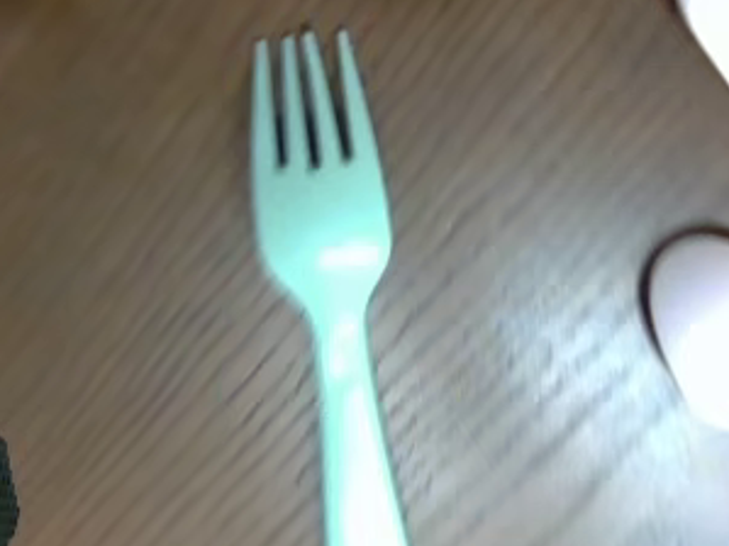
1. Has the spot at (x=700, y=96) got more than 36 cm of space between it and the camera?
no
2. is the spot at (x=696, y=437) more distant from the lens than the spot at (x=642, y=135)
yes
3. What's the range from the camera to the spot at (x=488, y=313), in centimeters? Answer in a sentence.
The z-distance from the camera to the spot at (x=488, y=313) is 17.6 cm.
4. If I'm looking through this camera, how far away is the spot at (x=171, y=262), in centimeters? Answer in a sentence.
From the look of it, the spot at (x=171, y=262) is 16.8 cm from the camera.
5. Depth to the spot at (x=54, y=220), please. [centimeters] Answer in a sentence.
From the viewpoint of this photo, the spot at (x=54, y=220) is 16.3 cm away.
6. Give the 3D distance separating the spot at (x=488, y=313) and the spot at (x=700, y=96). [centimeters] Answer in a sentence.
The distance of the spot at (x=488, y=313) from the spot at (x=700, y=96) is about 6.3 cm.
7. distance camera the spot at (x=335, y=35)
[centimeters] Answer in a sentence.
Looking through the camera, the spot at (x=335, y=35) is about 14.9 cm away.
